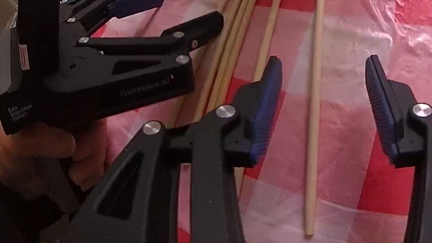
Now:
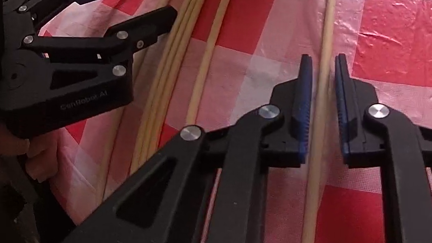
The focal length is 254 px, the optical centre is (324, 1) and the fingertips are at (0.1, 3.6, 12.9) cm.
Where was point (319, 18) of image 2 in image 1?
out of view
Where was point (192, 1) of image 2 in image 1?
out of view
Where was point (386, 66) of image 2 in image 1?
[421, 13]
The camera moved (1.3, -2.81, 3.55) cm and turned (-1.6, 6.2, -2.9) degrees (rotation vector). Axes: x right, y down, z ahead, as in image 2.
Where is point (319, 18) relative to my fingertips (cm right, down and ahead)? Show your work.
In image 1: out of view, so can't triangulate
Depth by eye ≈ 14.8 cm
Right of the camera = (x - centre x) * depth / focal length = (319 - 324) * 14.8 / 254 = -0.3 cm
Down from the camera = (y - centre y) * depth / focal length = (18 - 1) * 14.8 / 254 = 1.0 cm
From the fingertips = (right, down, depth) - fingertips = (-0.3, 1.0, 14.8) - (0.1, 3.6, 12.9) = (-0.4, -2.6, 1.9) cm
Would closing now pinch that exact spot? no
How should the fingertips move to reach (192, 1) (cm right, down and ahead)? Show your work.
In image 1: out of view, so can't triangulate
Depth by eye ≈ 15.9 cm
Right of the camera ≈ -9.1 cm
Down from the camera ≈ 0.0 cm
From the fingertips = (right, down, depth) - fingertips = (-9.1, 0.0, 15.9) - (0.1, 3.6, 12.9) = (-9.2, -3.6, 3.0) cm
Would closing now pinch that exact spot? no
